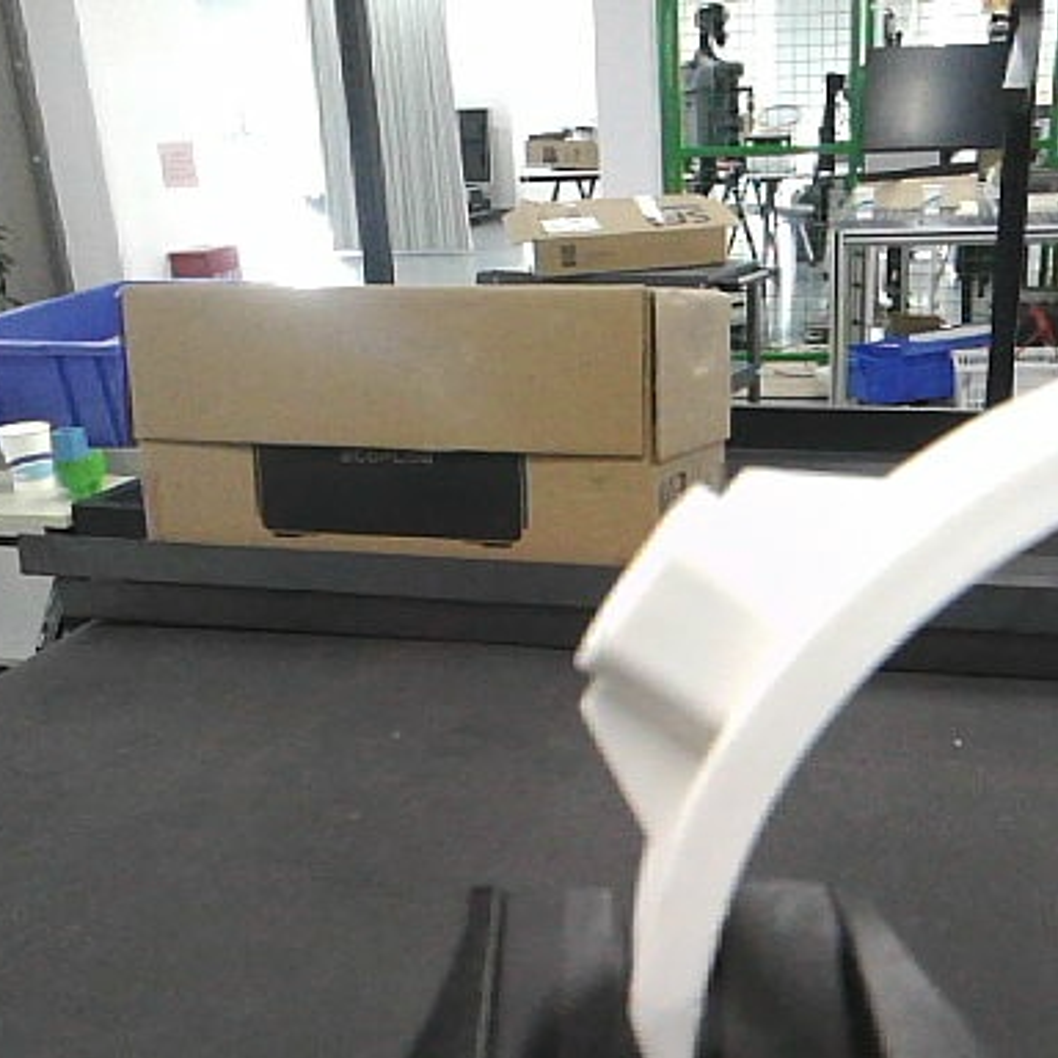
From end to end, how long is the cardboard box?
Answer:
I'd guess 49.4 centimetres.
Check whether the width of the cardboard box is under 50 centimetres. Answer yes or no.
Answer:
Yes.
